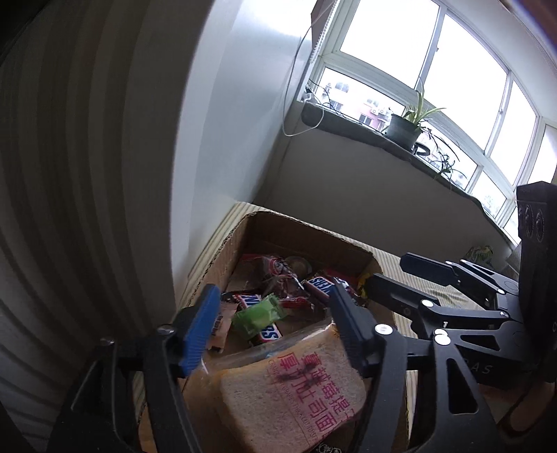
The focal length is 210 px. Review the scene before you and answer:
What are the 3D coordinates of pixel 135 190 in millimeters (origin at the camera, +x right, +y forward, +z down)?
(-84, 109, -25)

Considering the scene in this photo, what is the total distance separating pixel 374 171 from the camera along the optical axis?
2.251ft

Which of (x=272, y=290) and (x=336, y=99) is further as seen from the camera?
(x=336, y=99)

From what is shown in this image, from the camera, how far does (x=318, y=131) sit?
655 millimetres

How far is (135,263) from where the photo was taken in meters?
0.15

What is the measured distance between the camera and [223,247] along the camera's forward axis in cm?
18.0

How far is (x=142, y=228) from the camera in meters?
0.13

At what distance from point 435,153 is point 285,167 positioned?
135.7 centimetres

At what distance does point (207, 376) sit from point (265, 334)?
6.6 centimetres

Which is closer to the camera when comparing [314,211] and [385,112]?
[314,211]

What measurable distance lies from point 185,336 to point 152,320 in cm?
20.1

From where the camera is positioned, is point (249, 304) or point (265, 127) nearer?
point (249, 304)

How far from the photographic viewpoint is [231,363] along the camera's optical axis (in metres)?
0.12

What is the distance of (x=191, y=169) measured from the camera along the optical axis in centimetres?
12.5

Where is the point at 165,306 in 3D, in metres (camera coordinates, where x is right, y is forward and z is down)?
(-0.109, 0.184, 0.074)

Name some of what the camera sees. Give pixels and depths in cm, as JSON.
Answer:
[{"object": "wrapped bread slice", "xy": [296, 390], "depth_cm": 11.0}, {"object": "green wrapped candy", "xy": [257, 315], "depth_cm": 17.1}]

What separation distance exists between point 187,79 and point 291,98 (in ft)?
1.90

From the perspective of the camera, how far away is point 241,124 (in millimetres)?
218
